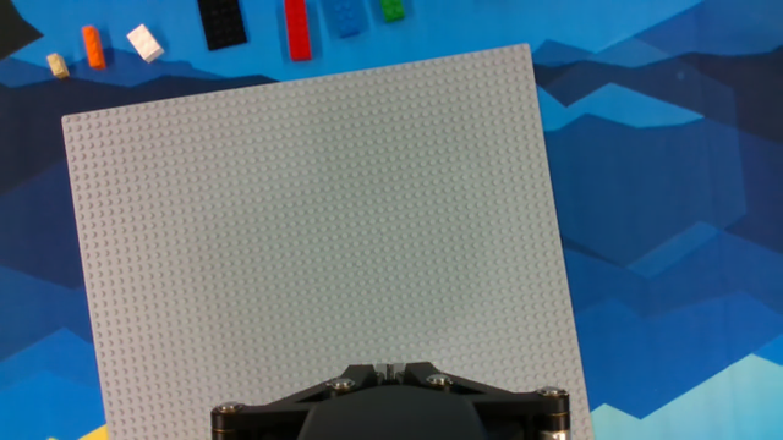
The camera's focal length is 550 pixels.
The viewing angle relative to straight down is 2°.
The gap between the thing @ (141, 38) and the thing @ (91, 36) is 1 in.
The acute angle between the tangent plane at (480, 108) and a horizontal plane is 1°.
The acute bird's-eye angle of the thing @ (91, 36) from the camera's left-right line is 76°.
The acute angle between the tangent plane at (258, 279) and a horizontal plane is 0°.
